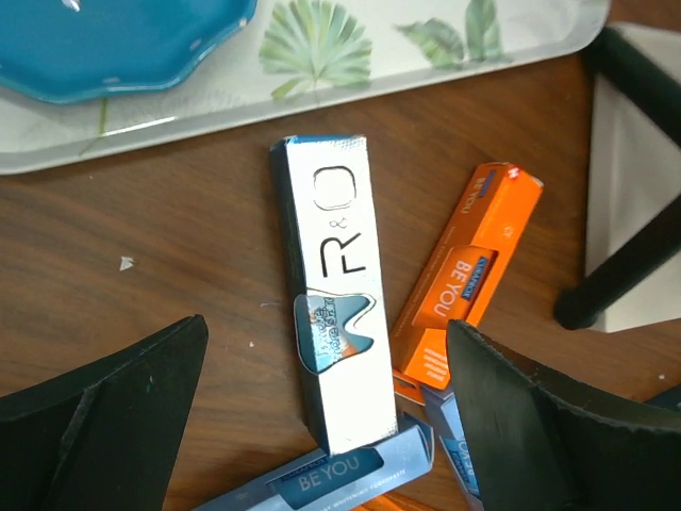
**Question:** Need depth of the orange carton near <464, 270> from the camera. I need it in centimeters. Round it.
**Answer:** Roughly 28 centimeters.

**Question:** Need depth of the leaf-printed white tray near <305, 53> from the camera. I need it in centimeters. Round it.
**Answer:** Roughly 24 centimeters.

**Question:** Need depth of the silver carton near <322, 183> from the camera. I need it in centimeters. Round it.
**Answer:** Roughly 22 centimeters.

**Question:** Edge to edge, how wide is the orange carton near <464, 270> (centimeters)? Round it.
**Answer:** Just about 5 centimeters.

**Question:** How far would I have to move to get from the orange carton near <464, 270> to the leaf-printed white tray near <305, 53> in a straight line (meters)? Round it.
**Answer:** Approximately 0.17 meters.

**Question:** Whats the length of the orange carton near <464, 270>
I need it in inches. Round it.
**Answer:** That's around 6 inches.

